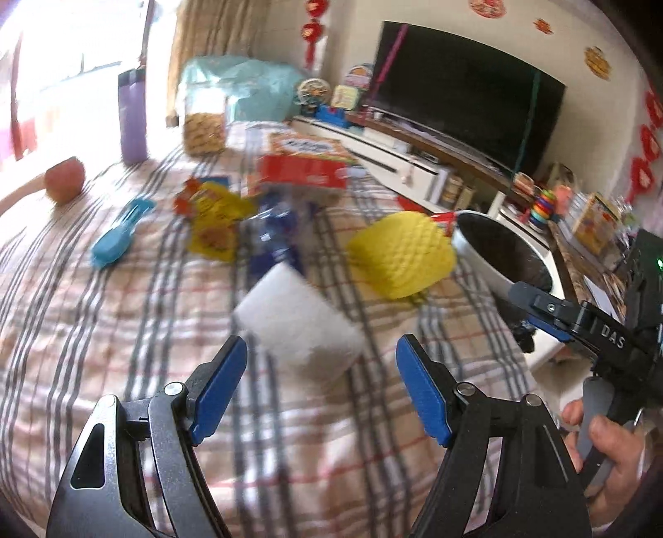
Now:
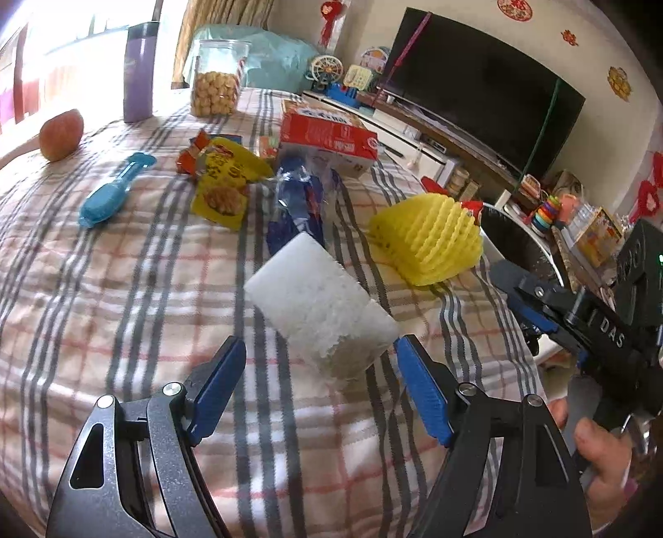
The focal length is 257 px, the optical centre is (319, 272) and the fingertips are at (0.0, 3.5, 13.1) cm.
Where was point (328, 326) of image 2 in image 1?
[300, 340]
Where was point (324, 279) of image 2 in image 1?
[298, 300]
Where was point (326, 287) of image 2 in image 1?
[299, 308]
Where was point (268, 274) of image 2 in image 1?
[253, 299]
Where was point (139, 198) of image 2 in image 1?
[142, 240]
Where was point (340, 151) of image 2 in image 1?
[313, 184]
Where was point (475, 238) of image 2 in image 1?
[444, 249]
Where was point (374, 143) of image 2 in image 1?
[344, 173]
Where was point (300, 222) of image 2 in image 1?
[280, 253]
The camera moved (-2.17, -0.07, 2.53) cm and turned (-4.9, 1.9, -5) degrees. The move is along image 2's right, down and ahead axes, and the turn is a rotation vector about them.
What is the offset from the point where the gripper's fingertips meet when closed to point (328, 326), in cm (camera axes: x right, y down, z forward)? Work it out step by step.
In image 1: (300, 340)
Lens distortion: small
Corrected for the turn = (300, 340) rotated by (4.9, -1.9, 5) degrees = (287, 315)
Disparity in x = 287 - 328 = -41 px
Pixels from centre = 287 - 319 = -32 px
Depth = (focal length * move right - pixels from centre * move ahead) / disparity = (257 * (-2.17) - (-32) * 2.53) / (-41) = (-557.69 - (-80.96)) / (-41) = -476.73 / (-41) = 11.6 cm
Right of the camera = (x - centre x) * depth / focal length = (328 - 319) * 11.6 / 257 = 0.4 cm
Down from the camera = (y - centre y) * depth / focal length = (326 - 272) * 11.6 / 257 = 2.4 cm
From the fingertips = (right, down, depth) - fingertips = (0.4, 2.4, 11.6) - (0.0, 3.5, 13.1) = (0.4, -1.1, -1.5) cm
Between the fingers? maybe
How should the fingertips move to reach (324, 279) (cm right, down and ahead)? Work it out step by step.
In image 1: (298, 300)
Lens distortion: small
Corrected for the turn = (298, 300) rotated by (4.9, -1.9, 5) degrees = (288, 276)
Disparity in x = 288 - 324 = -36 px
Pixels from centre = 288 - 319 = -31 px
Depth = (focal length * move right - pixels from centre * move ahead) / disparity = (257 * (-2.17) - (-31) * 2.53) / (-36) = (-557.69 - (-78.43)) / (-36) = -479.26 / (-36) = 13.3 cm
Right of the camera = (x - centre x) * depth / focal length = (324 - 319) * 13.3 / 257 = 0.3 cm
Down from the camera = (y - centre y) * depth / focal length = (279 - 272) * 13.3 / 257 = 0.4 cm
From the fingertips = (right, down, depth) - fingertips = (0.3, 0.4, 13.3) - (0.0, 3.5, 13.1) = (0.3, -3.1, 0.2) cm
Between the fingers? no
